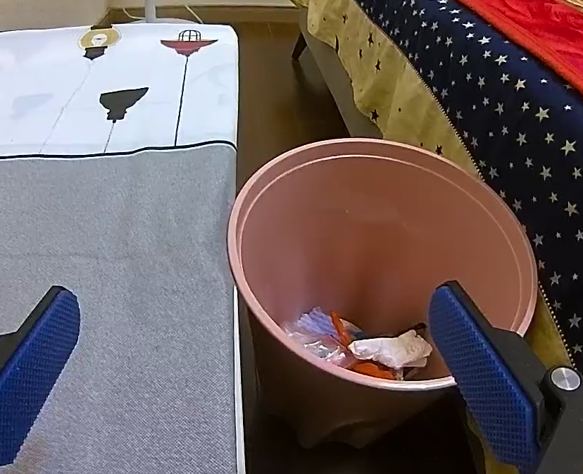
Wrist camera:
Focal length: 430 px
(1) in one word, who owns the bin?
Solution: can't tell
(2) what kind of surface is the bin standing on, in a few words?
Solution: a dark brown floor
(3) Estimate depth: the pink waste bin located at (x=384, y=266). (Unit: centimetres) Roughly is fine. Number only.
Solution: 49
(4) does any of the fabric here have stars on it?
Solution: yes, the navy fabric on the right is covered in stars.
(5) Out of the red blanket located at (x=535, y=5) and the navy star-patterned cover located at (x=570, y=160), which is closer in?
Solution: navy star-patterned cover
